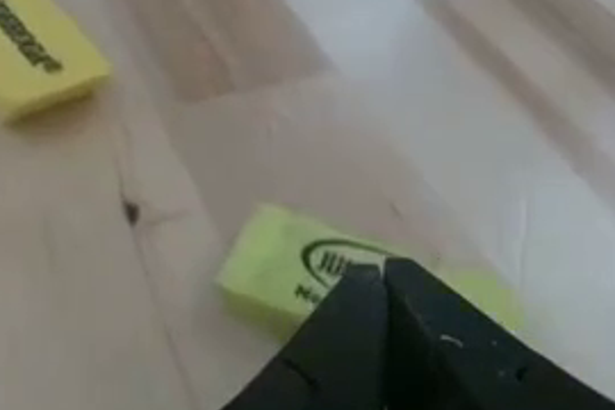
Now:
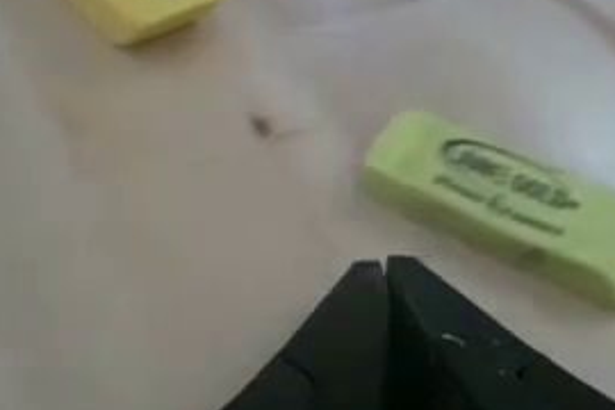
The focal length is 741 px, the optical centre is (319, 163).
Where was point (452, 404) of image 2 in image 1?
on the gripper
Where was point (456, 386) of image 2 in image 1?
on the gripper
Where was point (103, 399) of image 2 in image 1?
out of view
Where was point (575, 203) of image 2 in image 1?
out of view
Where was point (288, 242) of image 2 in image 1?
out of view
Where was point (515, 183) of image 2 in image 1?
out of view
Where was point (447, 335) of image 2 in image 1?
on the gripper
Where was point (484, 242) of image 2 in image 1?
out of view
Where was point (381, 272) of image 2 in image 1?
on the gripper
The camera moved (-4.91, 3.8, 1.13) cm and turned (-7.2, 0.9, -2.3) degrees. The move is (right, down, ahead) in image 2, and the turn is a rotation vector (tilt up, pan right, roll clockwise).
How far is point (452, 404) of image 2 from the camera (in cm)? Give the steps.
Same point in image 1: it moves with the camera, so can't triangulate
Estimated depth ≈ 7.0 cm
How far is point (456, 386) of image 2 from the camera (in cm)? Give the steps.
Same point in image 1: it moves with the camera, so can't triangulate
Estimated depth ≈ 7.0 cm
